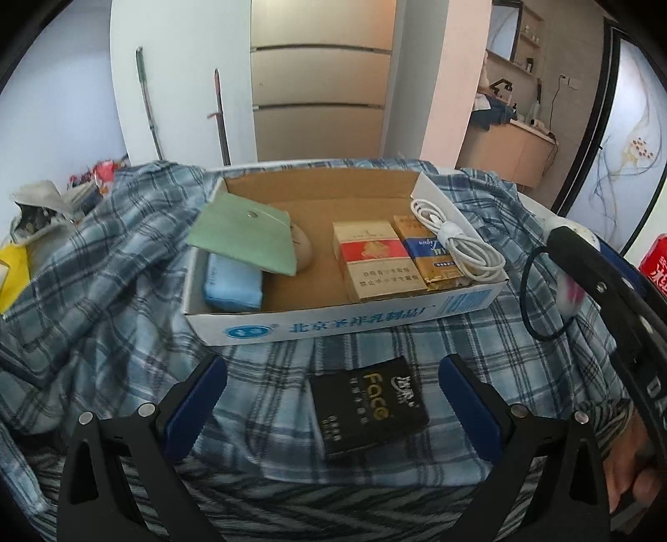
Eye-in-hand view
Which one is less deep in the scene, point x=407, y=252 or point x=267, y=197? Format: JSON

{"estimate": "point x=407, y=252"}

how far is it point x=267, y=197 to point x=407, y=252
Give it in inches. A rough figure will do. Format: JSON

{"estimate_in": 7}

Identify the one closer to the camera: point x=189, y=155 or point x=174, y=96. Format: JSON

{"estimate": "point x=174, y=96"}

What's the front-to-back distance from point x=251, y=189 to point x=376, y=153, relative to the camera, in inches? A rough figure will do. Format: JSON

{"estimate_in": 29}

